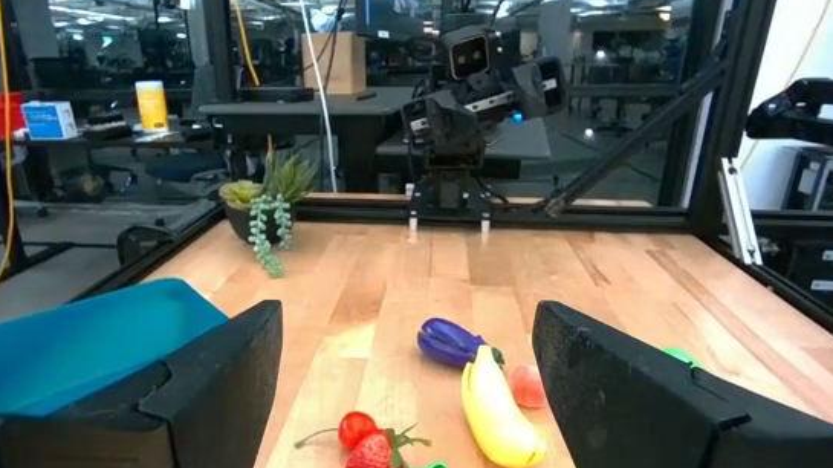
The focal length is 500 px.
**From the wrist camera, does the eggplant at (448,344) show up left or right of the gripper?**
For the eggplant at (448,344), it's right.

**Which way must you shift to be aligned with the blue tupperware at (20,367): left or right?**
The blue tupperware at (20,367)? left.

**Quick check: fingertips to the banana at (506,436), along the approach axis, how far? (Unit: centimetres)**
Around 13.6 centimetres to go.

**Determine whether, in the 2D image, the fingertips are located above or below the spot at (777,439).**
The fingertips appear above the spot at (777,439) in the 2D image.

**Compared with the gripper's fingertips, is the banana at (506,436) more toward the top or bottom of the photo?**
The banana at (506,436) is nearer the bottom of the photo than the gripper's fingertips.

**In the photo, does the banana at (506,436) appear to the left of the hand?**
no

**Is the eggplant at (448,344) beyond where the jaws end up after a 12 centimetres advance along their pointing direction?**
yes

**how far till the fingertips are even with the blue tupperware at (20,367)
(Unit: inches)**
8.5 inches along the approach axis.

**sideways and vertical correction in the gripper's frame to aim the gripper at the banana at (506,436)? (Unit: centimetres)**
You'd move 7.1 centimetres right and 15.3 centimetres down.

